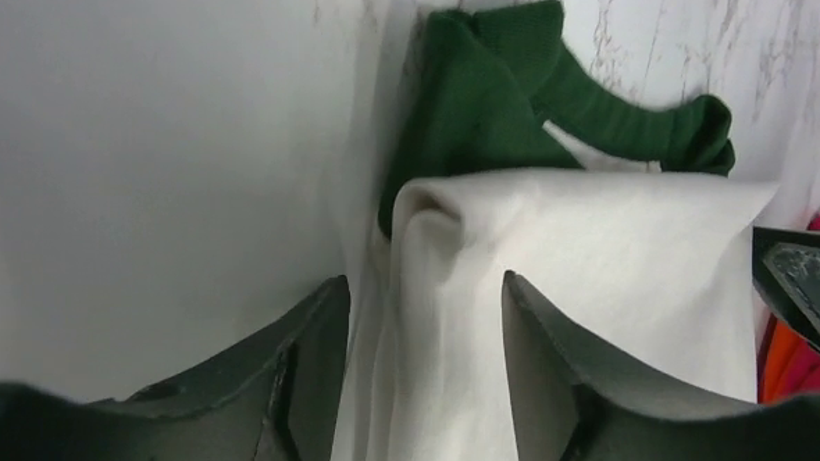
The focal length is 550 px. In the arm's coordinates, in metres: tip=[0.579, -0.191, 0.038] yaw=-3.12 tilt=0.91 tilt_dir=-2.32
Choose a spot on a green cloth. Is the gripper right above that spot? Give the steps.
Green cloth: pixel (499, 75)
Going straight down, the gripper lands at: (423, 288)
Error right in the image ≈ 0.027 m
Error up in the image ≈ 0.055 m
Image right, in the arm's axes = (cos(yaw), sin(yaw)) = (cos(-3.12), sin(-3.12)) = (-1.000, -0.022)
Image up, in the arm's axes = (-sin(yaw), cos(yaw)) = (0.022, -1.000)
Move = error right × image right + error up × image up = 0.027 × (-1.000, -0.022) + 0.055 × (0.022, -1.000) = (-0.026, -0.056) m
New position = tip + move = (0.579, -0.191) + (-0.026, -0.056) = (0.553, -0.247) m
Distance to move = √((-0.026)² + (-0.056)²) = 0.062 m
Lined up (within 0.02 m)? 0.062 ≥ 0.02, so no
